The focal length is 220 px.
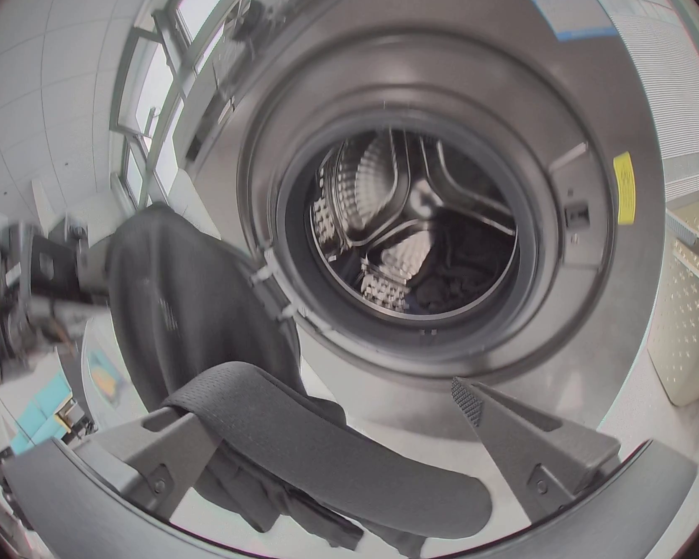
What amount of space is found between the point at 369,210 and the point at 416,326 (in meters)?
0.323

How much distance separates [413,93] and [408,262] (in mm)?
441

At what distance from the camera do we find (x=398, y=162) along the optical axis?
1.395ft

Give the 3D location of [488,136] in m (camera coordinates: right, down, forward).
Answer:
(0.109, -0.109, 0.130)

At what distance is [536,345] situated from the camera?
0.649ft

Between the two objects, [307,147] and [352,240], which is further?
[352,240]

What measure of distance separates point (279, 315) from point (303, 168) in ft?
0.732

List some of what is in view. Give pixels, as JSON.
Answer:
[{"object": "garment", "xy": [319, 452]}]

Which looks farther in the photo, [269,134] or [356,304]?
[356,304]

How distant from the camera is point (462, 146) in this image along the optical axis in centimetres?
14.1

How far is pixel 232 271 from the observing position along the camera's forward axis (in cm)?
29.4

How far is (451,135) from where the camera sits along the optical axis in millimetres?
140

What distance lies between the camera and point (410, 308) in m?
0.407

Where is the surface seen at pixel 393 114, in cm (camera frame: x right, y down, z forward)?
(3.7, -13.6, 14.9)

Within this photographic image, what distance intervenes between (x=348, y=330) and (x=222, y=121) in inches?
14.13

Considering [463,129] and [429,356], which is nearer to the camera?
[463,129]

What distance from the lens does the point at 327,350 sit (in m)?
0.403

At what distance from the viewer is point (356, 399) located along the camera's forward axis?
0.480 metres
